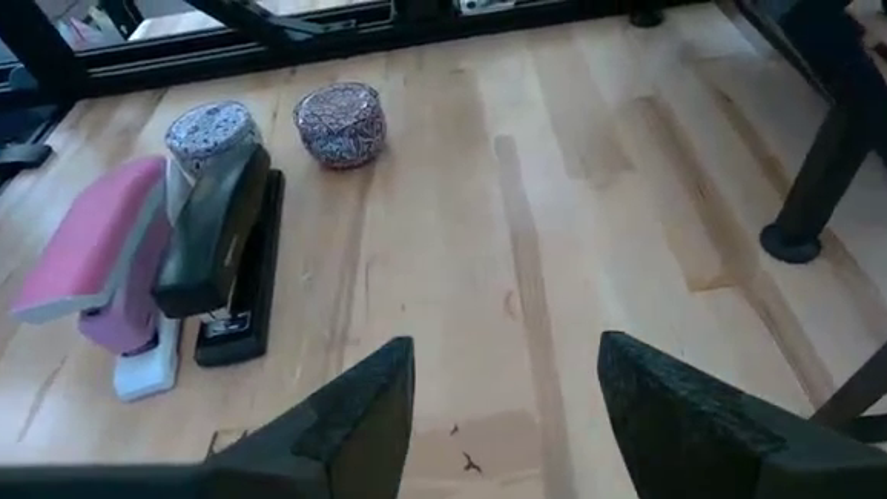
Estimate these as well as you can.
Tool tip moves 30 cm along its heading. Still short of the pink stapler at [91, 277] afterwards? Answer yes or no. no
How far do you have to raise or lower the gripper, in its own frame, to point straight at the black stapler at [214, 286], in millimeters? down: 32 mm
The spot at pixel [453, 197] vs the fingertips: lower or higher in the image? higher
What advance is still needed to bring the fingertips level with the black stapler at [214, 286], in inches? 4.8 in
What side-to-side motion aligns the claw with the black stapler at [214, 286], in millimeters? left: 129 mm
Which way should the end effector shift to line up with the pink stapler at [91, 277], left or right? left
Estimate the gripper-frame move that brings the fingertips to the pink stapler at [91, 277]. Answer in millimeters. left: 178 mm, down: 23 mm and forward: 112 mm
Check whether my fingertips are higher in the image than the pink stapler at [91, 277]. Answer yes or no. no
